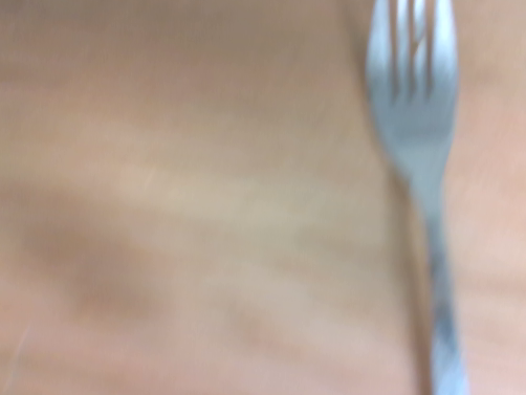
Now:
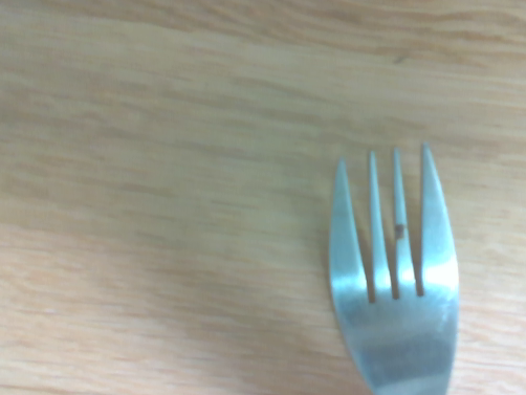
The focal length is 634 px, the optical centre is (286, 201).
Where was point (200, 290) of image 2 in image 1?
[273, 91]
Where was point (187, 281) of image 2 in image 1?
[264, 84]
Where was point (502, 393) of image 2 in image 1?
[481, 173]
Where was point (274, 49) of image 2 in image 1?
out of view
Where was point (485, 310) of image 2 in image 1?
[473, 115]
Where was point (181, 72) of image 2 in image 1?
out of view
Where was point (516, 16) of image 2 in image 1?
out of view
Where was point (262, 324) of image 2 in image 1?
[315, 117]
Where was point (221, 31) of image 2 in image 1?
out of view
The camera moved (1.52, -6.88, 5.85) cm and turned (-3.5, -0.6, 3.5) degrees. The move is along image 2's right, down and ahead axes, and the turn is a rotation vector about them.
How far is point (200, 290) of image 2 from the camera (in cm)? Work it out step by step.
Same point in image 1: (273, 91)
Lens distortion: small
With the camera's turn undone = (273, 91) rotated by (3.5, 0.6, -3.5) degrees = (272, 51)
Disparity in y = 51 - 290 = -239 px
Pixels from centre = 51 - 201 = -150 px
Depth = (focal length × move down - pixels from centre × move ahead) / disparity = (634 × (-6.88) - (-150) × 5.85) / (-239) = (-4361.92 - (-877.5)) / (-239) = -3484.42 / (-239) = 14.6 cm
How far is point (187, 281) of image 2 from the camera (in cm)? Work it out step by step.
Same point in image 1: (264, 84)
Lens distortion: small
With the camera's turn undone = (264, 84) rotated by (3.5, 0.6, -3.5) degrees = (262, 45)
Disparity in y = 45 - 281 = -236 px
Pixels from centre = 45 - 201 = -156 px
Depth = (focal length × move down - pixels from centre × move ahead) / disparity = (634 × (-6.88) - (-156) × 5.85) / (-236) = (-4361.92 - (-912.6)) / (-236) = -3449.32 / (-236) = 14.6 cm
